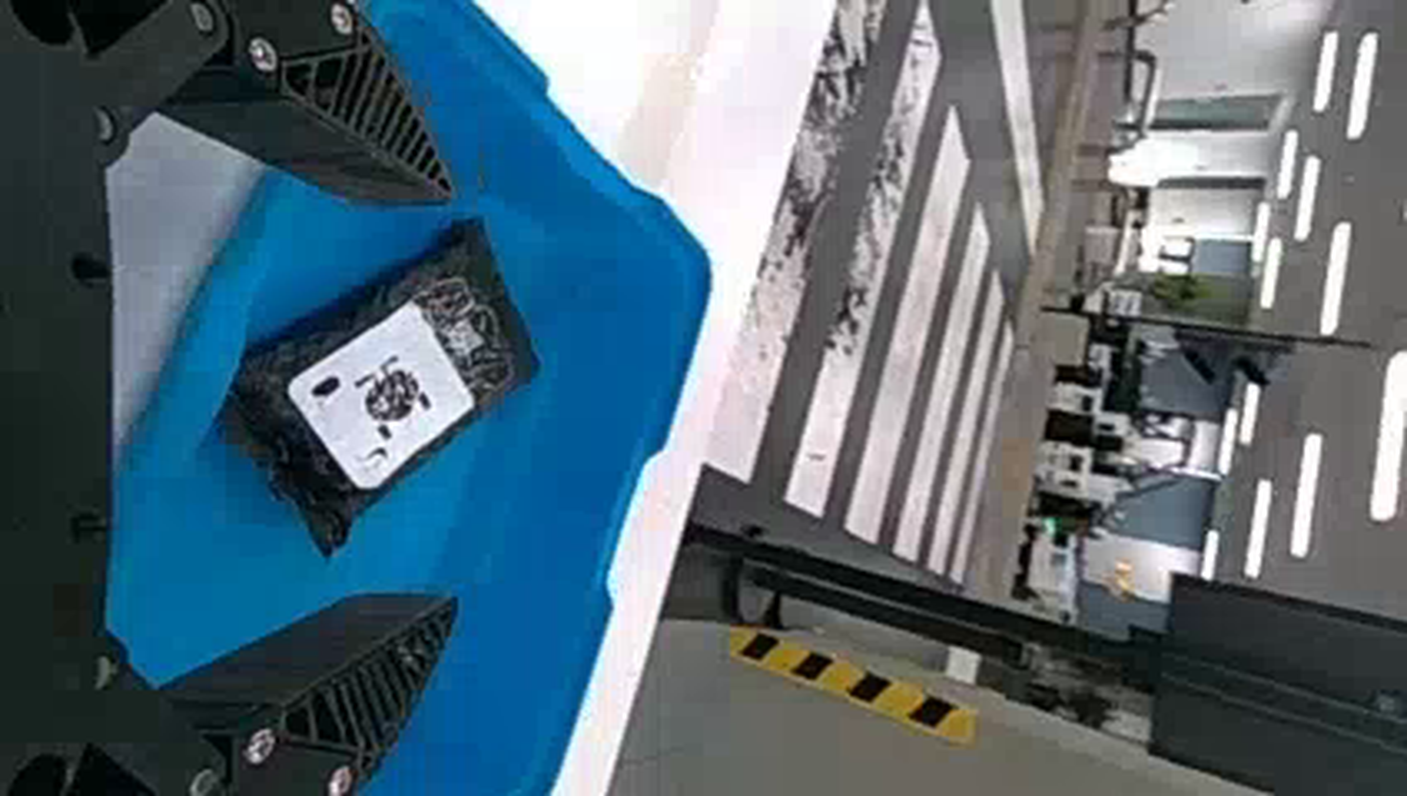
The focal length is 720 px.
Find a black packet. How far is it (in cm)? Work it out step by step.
Location: (370, 386)
Edge pixels: (266, 473), (499, 281)
Span in pixels = sqrt((499 - 266)^2 + (473 - 281)^2) = 302 px
Physical span ≈ 12.9 cm
Depth = focal length * physical span / span in pixels = 720 * 12.9 / 302 = 30.8 cm
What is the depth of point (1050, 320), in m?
6.66
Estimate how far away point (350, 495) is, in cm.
29.7
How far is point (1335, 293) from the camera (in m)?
6.04
